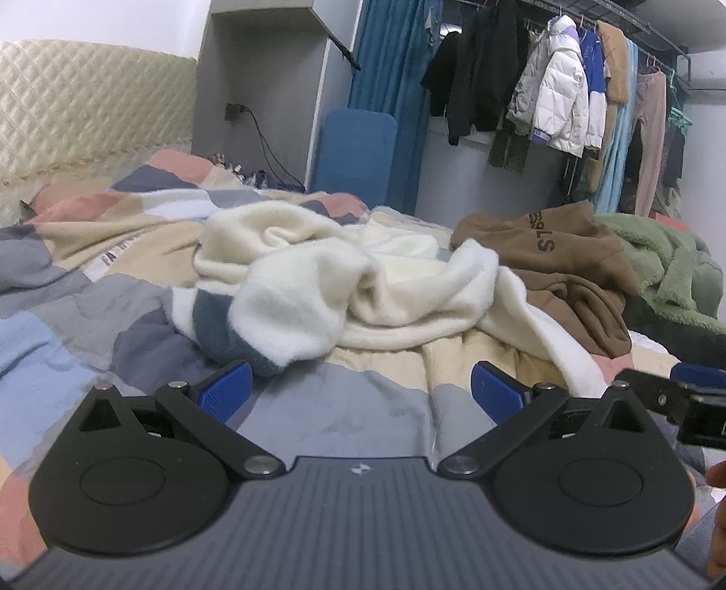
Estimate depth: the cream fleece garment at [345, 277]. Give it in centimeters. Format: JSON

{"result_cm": 37.3}

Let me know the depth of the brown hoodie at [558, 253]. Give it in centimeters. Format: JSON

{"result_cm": 62.0}

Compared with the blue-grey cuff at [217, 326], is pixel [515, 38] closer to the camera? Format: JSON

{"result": false}

